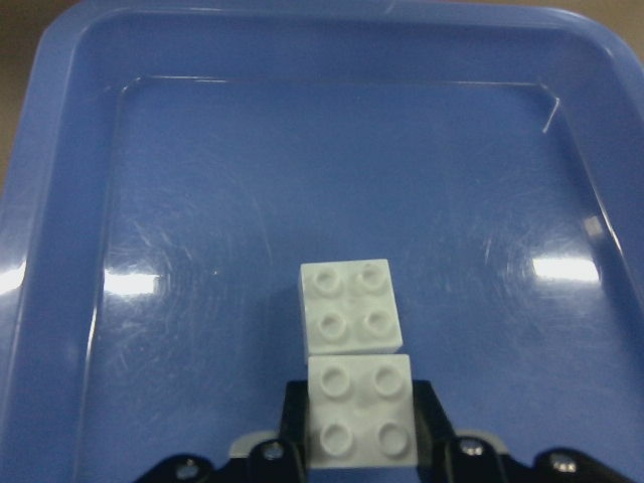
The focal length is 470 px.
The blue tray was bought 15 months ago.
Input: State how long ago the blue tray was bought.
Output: 15 months ago
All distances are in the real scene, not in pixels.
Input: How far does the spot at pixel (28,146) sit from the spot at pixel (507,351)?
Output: Approximately 192 millimeters
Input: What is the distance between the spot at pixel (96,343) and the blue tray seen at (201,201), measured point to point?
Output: Approximately 67 millimeters
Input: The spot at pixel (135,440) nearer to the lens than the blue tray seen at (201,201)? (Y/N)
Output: Y
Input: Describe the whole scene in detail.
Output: A black gripper at the bottom edge of the view holds a white block with four round studs on top. Just beyond it, a second white studded block sits in a shiny blue tray with raised sides. The rest of the tray is empty, apart from scuffs and bright light reflections on its surface.
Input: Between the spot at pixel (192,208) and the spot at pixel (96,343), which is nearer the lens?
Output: The spot at pixel (96,343)
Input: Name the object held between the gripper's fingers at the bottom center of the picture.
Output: A white studded toy block
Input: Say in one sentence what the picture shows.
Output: A black gripper holds a white studded block next to another one like it in a blue tray.
